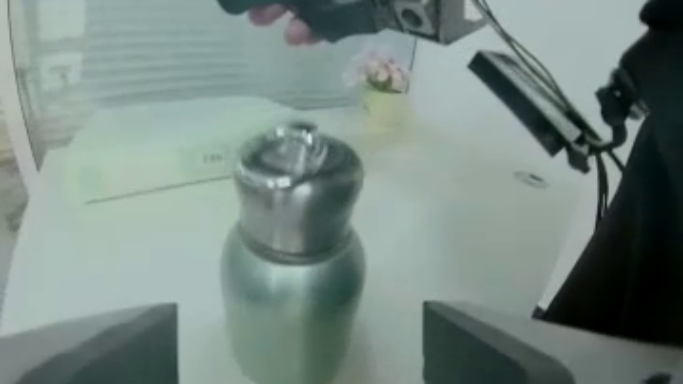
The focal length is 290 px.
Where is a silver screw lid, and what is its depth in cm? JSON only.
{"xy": [295, 175], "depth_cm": 10.0}
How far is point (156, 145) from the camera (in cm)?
31.3
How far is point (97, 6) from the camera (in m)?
0.387
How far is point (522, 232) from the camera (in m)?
0.312
